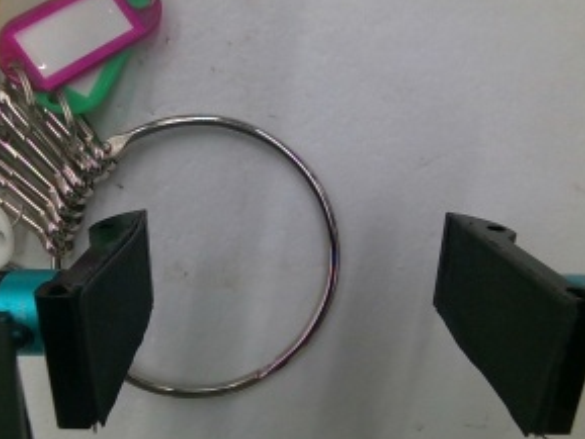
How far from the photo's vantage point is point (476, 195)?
132mm

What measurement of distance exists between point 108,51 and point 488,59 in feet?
0.35

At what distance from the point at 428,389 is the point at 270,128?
9.3cm

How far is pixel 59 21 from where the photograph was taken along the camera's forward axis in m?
0.11

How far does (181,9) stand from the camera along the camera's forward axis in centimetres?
12.7

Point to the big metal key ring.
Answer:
(322, 239)

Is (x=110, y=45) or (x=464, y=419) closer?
(x=110, y=45)

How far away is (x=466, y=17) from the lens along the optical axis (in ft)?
0.42

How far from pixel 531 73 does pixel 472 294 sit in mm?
75

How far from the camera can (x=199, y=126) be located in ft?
0.43

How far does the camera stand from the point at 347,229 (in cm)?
13.3

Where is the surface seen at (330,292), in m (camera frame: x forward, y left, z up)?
(0.134, -0.011, -0.022)

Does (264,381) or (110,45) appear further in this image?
(264,381)

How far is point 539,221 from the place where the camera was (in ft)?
0.44

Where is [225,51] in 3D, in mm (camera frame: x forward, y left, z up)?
(128, 20, 50)

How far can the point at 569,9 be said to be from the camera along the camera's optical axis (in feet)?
0.41

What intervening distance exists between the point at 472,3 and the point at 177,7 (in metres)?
0.08
